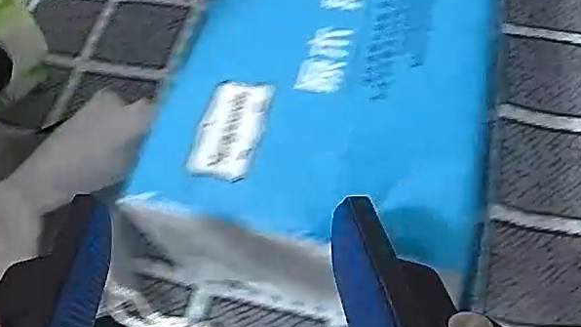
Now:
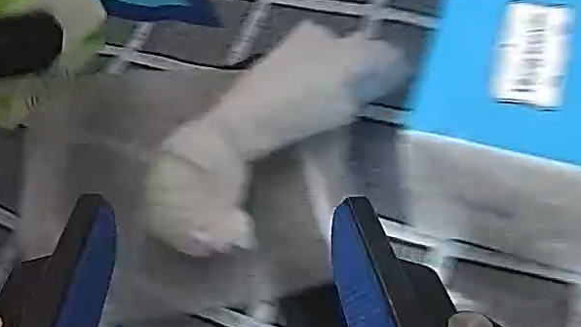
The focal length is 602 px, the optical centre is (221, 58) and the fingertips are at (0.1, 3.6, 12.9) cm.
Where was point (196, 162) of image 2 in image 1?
out of view
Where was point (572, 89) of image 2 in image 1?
[259, 162]
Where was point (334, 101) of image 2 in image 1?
[115, 161]
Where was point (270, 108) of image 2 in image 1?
[62, 169]
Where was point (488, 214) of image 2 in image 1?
[218, 264]
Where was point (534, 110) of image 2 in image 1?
[223, 182]
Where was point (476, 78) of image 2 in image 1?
[180, 153]
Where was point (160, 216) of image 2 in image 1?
out of view
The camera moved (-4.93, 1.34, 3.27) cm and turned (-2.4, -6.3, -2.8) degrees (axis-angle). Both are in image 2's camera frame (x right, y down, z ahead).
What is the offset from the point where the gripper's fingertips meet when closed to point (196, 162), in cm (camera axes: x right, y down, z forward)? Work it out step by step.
In image 1: out of view, so can't triangulate
Depth by eye ≈ 16.1 cm
Right of the camera = (x - centre x) · depth / focal length = (196 - 221) · 16.1 / 602 = -0.7 cm
Down from the camera = (y - centre y) · depth / focal length = (162 - 58) · 16.1 / 602 = 2.8 cm
From the fingertips = (right, down, depth) - fingertips = (-0.7, 2.8, 16.1) - (0.1, 3.6, 12.9) = (-0.8, -0.8, 3.2) cm
Would closing now pinch that exact spot? no
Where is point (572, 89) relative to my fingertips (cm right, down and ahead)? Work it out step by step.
In image 1: (259, 162)
Lens distortion: too large to triangulate
Depth by eye ≈ 11.1 cm
Right of the camera ≈ 7.4 cm
Down from the camera ≈ 0.6 cm
From the fingertips = (right, down, depth) - fingertips = (7.4, 0.6, 11.1) - (0.1, 3.6, 12.9) = (7.3, -3.0, -1.8) cm
Would closing now pinch that exact spot? no
